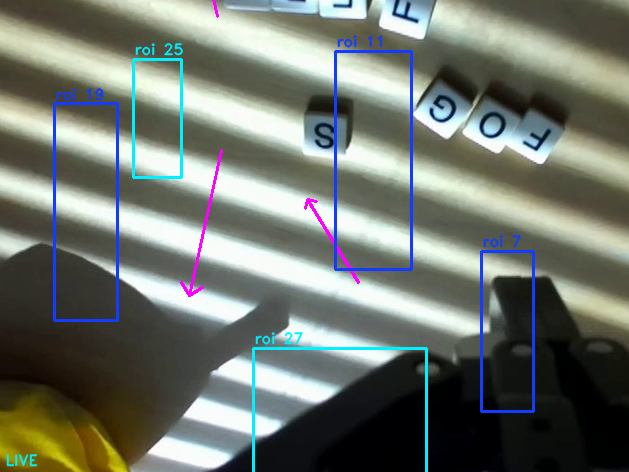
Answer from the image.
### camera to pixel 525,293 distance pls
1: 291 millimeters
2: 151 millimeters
2

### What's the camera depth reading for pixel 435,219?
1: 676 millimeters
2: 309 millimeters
2

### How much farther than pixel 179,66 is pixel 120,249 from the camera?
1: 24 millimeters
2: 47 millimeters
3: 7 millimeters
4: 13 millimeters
2

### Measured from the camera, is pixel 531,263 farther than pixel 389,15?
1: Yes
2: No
1

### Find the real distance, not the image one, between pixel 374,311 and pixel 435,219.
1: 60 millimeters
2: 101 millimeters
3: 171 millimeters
1

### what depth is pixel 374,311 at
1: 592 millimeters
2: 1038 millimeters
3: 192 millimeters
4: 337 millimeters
4

